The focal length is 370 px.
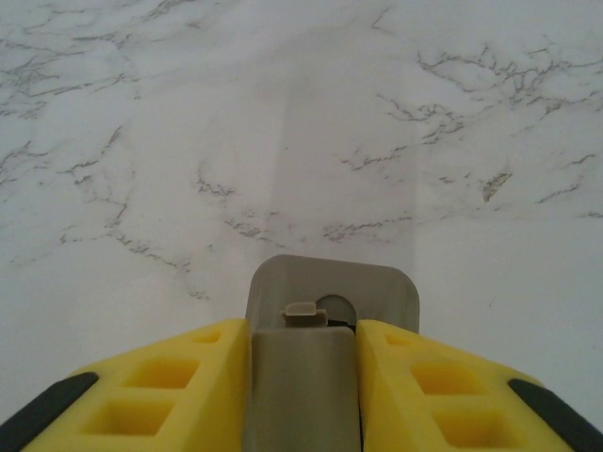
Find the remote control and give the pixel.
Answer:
[377, 287]

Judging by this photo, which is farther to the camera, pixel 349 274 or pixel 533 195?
pixel 533 195

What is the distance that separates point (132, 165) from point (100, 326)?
62 mm

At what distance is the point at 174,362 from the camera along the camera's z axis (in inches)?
2.78

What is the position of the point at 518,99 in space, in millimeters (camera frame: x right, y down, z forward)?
(84, -48, 141)

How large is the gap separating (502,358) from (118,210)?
0.462 feet

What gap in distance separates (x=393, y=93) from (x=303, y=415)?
121 mm

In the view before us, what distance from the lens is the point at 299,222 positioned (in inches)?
5.16

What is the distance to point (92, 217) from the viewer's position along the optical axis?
139mm

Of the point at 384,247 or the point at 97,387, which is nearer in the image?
the point at 97,387

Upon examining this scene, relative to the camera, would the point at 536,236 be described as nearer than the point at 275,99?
Yes

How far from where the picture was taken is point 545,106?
139 mm

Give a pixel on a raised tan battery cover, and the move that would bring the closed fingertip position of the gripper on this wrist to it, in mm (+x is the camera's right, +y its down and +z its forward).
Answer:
[301,386], offset (-1, 7, -13)

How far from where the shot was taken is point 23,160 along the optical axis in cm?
15.1

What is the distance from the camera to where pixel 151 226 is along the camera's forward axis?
0.136 m

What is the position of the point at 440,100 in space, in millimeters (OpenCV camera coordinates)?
(55, -49, 144)

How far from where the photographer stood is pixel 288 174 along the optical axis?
0.138 metres

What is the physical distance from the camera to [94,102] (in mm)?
158
